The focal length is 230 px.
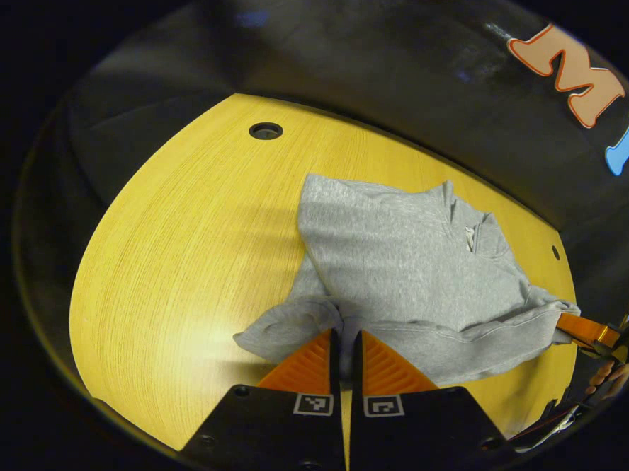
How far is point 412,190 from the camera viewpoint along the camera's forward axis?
1.032 ft

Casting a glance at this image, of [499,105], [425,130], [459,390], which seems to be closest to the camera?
[459,390]

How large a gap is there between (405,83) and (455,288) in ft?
1.075

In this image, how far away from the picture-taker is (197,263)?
0.197m

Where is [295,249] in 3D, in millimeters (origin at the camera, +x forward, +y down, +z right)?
(225, 15, -20)

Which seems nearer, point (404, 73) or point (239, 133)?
point (404, 73)

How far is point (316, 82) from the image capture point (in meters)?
0.274

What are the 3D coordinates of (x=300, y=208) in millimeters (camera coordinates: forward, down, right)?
(233, -32, -15)

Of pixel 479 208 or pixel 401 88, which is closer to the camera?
pixel 401 88

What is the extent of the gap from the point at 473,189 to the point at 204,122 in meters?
0.518

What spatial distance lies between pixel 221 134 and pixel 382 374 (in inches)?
14.75

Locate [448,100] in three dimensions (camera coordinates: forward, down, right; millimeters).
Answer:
(238, -236, 189)

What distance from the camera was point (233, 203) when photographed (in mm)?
243

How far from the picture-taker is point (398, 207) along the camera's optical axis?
254 mm

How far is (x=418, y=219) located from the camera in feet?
0.829

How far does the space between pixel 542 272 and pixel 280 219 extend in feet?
1.879

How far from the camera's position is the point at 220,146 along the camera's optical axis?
0.935ft

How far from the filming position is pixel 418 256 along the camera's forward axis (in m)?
0.226

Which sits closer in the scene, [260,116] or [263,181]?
[263,181]

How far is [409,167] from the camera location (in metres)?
0.341

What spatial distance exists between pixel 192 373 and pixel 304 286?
145mm

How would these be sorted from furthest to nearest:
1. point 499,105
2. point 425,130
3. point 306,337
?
point 425,130 → point 499,105 → point 306,337

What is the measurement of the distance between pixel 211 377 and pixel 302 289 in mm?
128
